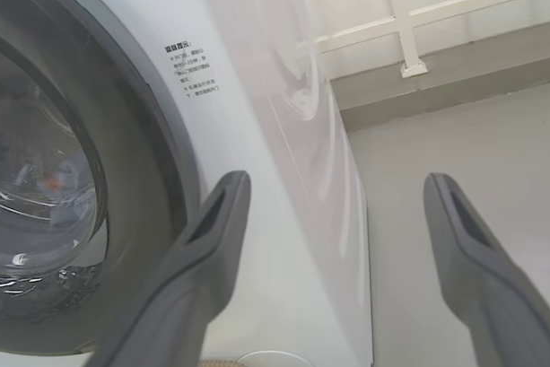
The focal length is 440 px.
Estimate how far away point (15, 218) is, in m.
0.566
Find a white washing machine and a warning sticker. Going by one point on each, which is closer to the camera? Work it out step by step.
White washing machine: pixel (31, 31), depth ≈ 32.3 cm
Warning sticker: pixel (187, 54), depth ≈ 35.7 cm
Depths: 32.3 < 35.7
Closer: white washing machine
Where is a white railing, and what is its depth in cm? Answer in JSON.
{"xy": [434, 13], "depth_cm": 122.5}
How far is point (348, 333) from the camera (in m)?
0.522
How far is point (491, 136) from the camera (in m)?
1.033
